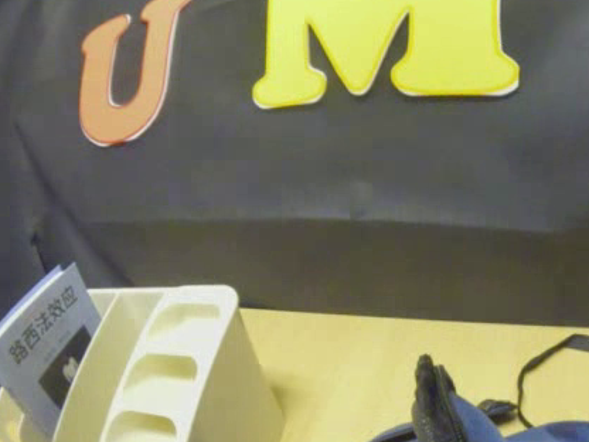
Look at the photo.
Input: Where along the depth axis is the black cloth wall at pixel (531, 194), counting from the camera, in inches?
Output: 19.8
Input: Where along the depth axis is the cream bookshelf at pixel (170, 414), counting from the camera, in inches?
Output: 15.7
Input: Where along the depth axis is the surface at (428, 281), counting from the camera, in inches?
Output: 24.8
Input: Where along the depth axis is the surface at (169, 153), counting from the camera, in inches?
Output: 30.0
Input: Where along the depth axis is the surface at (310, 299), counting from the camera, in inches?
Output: 29.8
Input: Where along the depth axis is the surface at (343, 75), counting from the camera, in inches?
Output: 23.4
